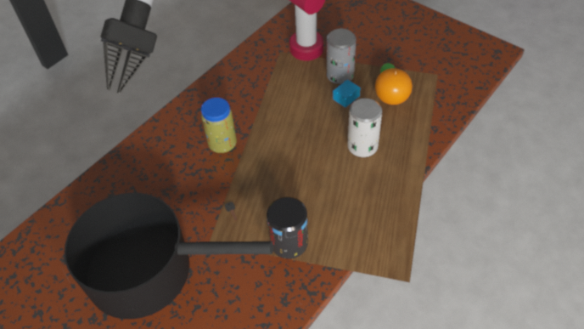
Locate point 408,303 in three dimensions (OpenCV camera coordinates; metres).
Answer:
(0.339, 0.402, 1.752)

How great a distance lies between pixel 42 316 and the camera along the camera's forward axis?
111.3cm

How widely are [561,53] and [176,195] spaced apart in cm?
177.5

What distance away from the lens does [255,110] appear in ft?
4.574

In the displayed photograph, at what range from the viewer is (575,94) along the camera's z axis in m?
2.211

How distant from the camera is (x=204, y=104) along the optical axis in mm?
1249

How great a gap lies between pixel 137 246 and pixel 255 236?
22.9cm

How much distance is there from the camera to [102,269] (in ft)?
3.809

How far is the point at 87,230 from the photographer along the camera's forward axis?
1133 millimetres

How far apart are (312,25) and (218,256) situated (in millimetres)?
595

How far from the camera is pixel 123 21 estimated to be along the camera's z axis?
1160 millimetres

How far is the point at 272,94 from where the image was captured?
4.661 feet

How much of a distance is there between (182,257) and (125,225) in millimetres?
173

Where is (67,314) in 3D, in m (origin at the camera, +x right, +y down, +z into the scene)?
(-0.406, 0.272, 1.113)

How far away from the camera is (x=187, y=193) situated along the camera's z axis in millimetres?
1262

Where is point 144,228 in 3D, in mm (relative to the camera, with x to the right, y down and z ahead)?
(-292, 126, 1211)
